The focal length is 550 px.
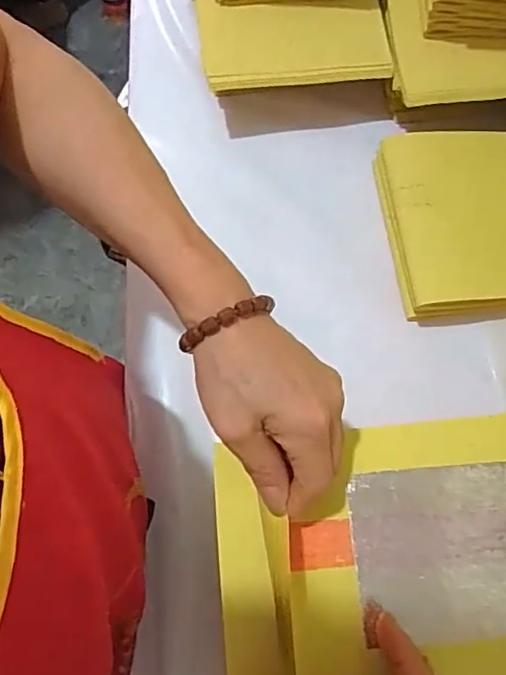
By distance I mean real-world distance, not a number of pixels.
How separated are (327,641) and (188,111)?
1.564ft

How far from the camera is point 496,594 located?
0.31 meters

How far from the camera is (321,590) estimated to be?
1.016 feet

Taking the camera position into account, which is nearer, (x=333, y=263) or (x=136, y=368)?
(x=136, y=368)

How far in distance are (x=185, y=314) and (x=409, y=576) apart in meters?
0.19

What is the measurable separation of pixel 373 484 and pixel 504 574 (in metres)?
0.08

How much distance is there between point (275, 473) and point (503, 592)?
0.15 m

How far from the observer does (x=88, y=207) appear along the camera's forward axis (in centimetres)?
29.1

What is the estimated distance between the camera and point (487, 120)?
0.48m

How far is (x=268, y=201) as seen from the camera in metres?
0.52

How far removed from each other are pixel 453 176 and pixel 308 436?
29.2 centimetres

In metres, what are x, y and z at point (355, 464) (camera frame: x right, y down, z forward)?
(0.061, 0.075, 0.331)

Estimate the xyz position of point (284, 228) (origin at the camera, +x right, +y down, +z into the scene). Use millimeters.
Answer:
(30, -103, 514)

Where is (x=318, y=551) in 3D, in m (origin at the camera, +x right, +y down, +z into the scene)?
(0.037, 0.119, 0.316)

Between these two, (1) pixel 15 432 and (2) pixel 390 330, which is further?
(2) pixel 390 330

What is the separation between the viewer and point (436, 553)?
31.6cm

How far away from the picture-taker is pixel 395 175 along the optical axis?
1.499 feet

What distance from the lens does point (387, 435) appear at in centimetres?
33.5

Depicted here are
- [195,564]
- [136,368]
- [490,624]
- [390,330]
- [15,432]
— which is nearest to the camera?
[15,432]

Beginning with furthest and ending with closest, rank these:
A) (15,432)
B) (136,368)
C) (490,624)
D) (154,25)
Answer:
(154,25)
(136,368)
(490,624)
(15,432)

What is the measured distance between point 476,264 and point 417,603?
24.8cm

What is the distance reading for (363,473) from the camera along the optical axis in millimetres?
329
